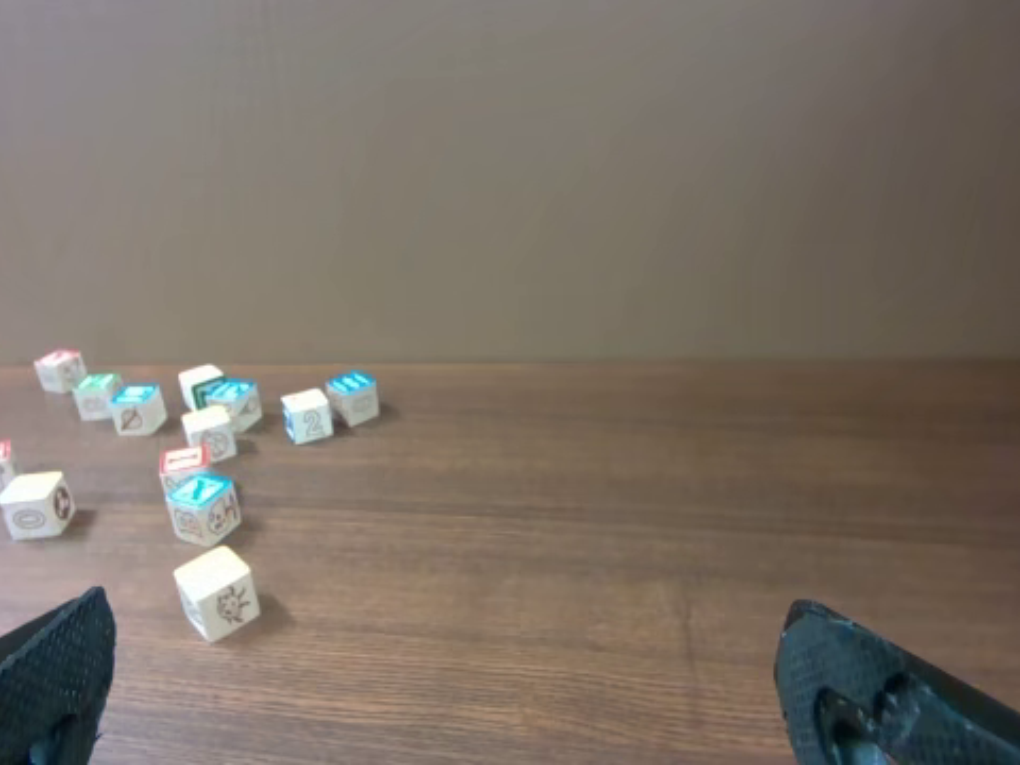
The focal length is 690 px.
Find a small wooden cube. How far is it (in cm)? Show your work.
Location: (35, 498)
Opposite edges: (26, 474), (48, 536)
Apparent size = sqrt((48 - 26)^2 + (536 - 474)^2) = 66 px
Actual size ≈ 4.3 cm
Distance from the camera = focal length * actual size / apparent size = 690 * 4.3 / 66 = 45.0 cm
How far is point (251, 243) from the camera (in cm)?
62.6
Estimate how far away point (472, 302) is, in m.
0.627
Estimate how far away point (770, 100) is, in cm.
52.6
